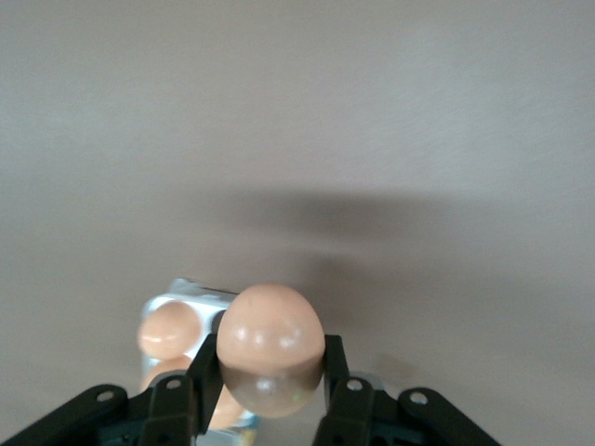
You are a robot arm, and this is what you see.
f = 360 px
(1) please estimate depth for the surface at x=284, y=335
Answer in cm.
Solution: 13.4
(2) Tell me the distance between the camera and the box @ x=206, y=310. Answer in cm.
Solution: 27.5
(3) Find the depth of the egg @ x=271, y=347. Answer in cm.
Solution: 13.2
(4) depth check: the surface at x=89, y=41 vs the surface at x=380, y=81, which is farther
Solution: surface at x=89, y=41
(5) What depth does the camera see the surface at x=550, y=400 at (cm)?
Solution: 25.3
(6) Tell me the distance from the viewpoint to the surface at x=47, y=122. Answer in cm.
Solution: 33.1
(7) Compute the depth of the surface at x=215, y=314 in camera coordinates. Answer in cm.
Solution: 27.4
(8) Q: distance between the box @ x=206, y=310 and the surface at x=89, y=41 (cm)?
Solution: 25.3
